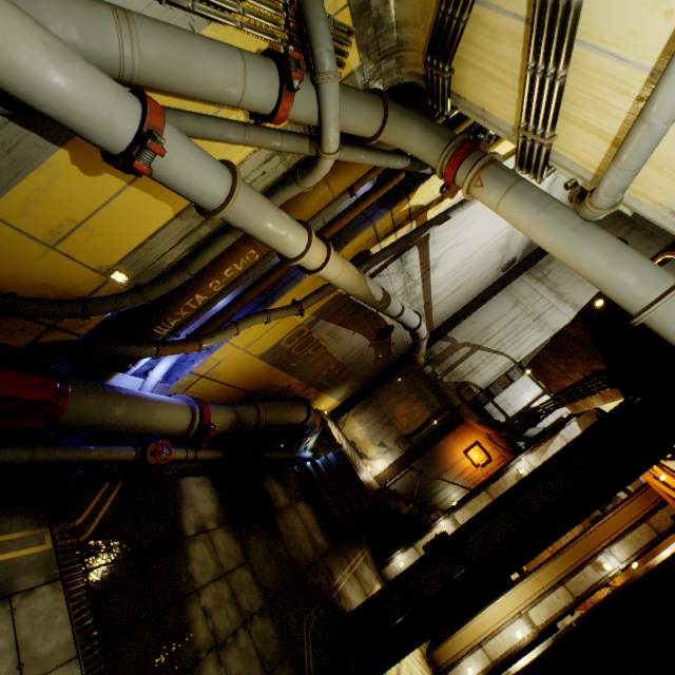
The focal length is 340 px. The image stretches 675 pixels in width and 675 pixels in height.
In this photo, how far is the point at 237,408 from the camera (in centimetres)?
790

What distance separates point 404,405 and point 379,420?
1325 millimetres

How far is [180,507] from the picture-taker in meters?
5.78

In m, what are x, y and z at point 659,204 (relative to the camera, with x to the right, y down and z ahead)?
(3.07, -1.27, 3.22)

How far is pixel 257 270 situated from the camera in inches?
248

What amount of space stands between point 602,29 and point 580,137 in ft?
3.04

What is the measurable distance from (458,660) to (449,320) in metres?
12.0

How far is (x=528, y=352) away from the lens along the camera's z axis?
14.5 m

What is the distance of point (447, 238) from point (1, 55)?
369 inches

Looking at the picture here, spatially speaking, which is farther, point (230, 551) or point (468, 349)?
point (468, 349)

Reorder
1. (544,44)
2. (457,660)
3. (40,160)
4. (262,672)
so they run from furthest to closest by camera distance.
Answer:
(457,660)
(262,672)
(40,160)
(544,44)

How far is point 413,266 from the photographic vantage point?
32.0 feet

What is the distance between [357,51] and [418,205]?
12.2 feet

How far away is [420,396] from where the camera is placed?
15133mm

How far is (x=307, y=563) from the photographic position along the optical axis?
7941 mm

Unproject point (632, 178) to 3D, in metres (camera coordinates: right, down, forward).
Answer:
(2.69, -1.45, 3.08)

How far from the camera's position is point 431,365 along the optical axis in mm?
15414

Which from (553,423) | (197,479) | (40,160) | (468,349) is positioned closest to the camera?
(40,160)

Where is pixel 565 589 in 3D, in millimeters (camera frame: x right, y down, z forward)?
(6612, 7284, 9773)

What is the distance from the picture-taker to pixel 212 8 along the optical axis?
3230 millimetres

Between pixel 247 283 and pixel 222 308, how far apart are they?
29.0 inches

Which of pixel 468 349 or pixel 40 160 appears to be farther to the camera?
pixel 468 349

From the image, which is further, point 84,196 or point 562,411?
point 562,411
